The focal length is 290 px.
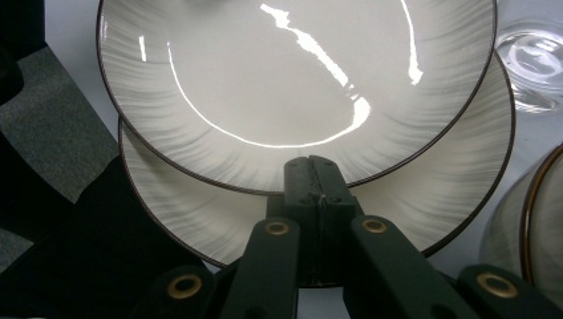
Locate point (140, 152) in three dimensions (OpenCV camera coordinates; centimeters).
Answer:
(-6.8, -0.4, 13.9)

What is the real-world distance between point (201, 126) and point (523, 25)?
0.221m

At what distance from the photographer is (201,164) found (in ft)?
0.444

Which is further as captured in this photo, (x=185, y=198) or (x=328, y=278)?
(x=185, y=198)

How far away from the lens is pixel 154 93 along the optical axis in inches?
6.23

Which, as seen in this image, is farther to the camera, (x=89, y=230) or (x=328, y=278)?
(x=89, y=230)

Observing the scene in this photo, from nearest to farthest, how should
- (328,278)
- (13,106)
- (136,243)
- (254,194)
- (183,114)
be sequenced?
(328,278)
(254,194)
(183,114)
(136,243)
(13,106)

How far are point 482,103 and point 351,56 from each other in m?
0.074

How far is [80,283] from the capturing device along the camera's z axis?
20.8cm

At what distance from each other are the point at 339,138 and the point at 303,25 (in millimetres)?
74

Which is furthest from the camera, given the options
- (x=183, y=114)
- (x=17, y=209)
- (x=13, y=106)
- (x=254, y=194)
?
(x=13, y=106)

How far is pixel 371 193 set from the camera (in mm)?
133

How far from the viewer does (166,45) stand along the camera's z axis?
168 millimetres

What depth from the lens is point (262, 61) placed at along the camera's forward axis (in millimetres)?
170

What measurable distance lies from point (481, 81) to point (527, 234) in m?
0.068

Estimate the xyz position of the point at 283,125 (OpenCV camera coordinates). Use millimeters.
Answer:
(1, -19, 162)

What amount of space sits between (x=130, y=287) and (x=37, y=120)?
1157 mm

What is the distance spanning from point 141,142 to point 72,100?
3.878 feet

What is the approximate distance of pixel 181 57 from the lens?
0.556 feet

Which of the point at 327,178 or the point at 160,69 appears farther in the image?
the point at 160,69

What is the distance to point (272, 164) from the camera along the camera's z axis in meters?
0.146

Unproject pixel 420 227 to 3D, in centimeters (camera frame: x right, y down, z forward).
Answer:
(4.9, 2.4, 10.3)

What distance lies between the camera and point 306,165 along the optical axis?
0.371 feet
